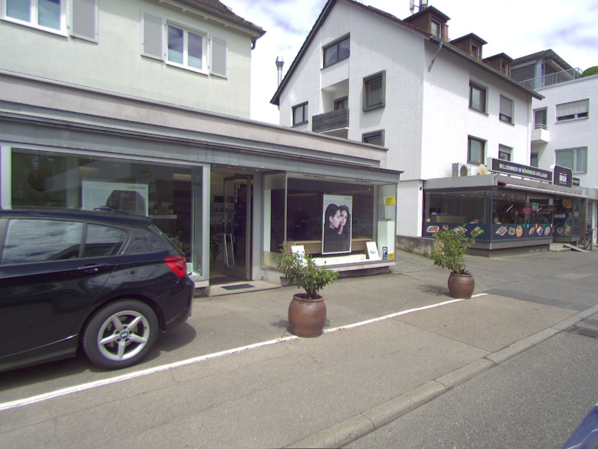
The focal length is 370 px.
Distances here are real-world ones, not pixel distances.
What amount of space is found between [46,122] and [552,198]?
22919 mm

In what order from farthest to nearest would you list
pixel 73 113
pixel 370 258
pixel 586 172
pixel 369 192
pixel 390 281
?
pixel 586 172 → pixel 369 192 → pixel 370 258 → pixel 390 281 → pixel 73 113

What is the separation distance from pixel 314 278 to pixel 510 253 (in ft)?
36.1

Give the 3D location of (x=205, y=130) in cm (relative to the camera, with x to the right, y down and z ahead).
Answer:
(-172, -166, 683)

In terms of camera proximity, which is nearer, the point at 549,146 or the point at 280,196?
the point at 280,196

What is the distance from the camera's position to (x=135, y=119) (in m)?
6.12

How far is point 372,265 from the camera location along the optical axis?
343 inches

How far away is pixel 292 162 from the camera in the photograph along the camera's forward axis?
7.17 metres

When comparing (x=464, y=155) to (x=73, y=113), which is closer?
(x=73, y=113)

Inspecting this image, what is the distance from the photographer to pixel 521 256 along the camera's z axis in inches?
563

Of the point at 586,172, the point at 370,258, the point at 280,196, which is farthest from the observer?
the point at 586,172

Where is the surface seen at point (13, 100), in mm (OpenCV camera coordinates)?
(-3894, -1632, 5163)

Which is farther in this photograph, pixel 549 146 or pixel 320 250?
pixel 549 146

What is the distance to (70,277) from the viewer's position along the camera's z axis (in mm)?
3257

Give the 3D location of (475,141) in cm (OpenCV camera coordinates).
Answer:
(952, -425, 1961)

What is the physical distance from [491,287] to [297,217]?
17.5ft

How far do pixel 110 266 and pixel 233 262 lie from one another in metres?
6.66

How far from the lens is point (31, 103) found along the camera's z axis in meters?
5.32

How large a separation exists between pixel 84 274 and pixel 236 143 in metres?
4.41

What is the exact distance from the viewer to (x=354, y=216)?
416 inches

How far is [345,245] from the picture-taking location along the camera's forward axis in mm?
8571

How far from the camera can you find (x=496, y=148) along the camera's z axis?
65.6ft

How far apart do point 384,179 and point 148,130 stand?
5.25m
